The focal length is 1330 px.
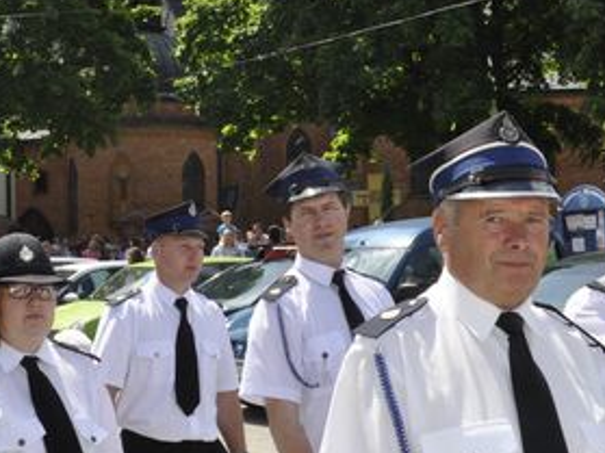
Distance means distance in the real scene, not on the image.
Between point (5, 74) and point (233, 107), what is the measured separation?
577cm

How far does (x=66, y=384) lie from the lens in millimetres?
4208

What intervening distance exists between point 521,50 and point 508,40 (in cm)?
46

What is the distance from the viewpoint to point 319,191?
17.1 feet

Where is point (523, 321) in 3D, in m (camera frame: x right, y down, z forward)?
(0.45, 0.19, 2.78)

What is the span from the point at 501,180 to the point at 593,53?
28.3m

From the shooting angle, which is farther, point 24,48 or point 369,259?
point 24,48

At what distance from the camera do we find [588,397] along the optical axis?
284cm

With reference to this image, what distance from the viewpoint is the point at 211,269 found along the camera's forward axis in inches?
683

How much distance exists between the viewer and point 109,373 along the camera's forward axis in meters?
5.48

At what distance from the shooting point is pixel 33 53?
107 ft

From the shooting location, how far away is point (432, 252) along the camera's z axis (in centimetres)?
1499

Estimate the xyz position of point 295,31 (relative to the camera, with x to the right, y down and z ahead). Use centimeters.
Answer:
(-16, -475, 3216)

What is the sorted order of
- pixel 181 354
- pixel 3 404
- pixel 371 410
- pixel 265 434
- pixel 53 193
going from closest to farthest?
pixel 371 410 → pixel 3 404 → pixel 181 354 → pixel 265 434 → pixel 53 193

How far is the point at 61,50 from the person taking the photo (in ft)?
110

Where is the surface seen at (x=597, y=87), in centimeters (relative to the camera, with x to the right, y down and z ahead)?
(668, -316, 3039)

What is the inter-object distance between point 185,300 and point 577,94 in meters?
43.1

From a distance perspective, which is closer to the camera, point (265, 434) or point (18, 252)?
point (18, 252)

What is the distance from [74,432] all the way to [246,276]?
11858mm

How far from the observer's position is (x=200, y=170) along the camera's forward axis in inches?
2372

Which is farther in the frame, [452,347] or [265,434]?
[265,434]

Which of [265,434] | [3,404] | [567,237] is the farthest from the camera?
[567,237]

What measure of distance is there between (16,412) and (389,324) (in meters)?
1.70
